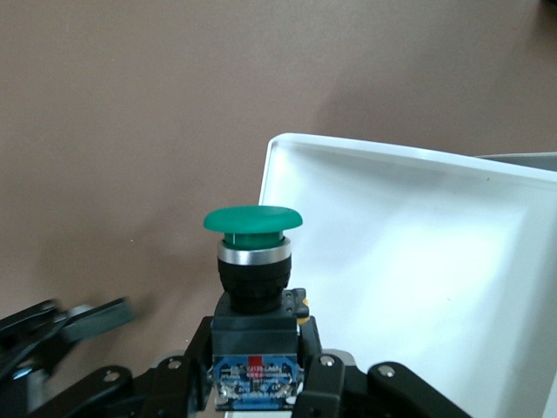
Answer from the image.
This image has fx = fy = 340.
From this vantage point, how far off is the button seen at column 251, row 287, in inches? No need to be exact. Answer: ~5 in
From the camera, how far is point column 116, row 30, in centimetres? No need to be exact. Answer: ~28 cm
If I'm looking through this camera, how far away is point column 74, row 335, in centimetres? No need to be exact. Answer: ~25 cm
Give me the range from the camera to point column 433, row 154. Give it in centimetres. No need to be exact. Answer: ~18 cm
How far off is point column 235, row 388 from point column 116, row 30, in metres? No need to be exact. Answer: ~0.29 m
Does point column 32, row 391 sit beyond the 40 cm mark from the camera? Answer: No
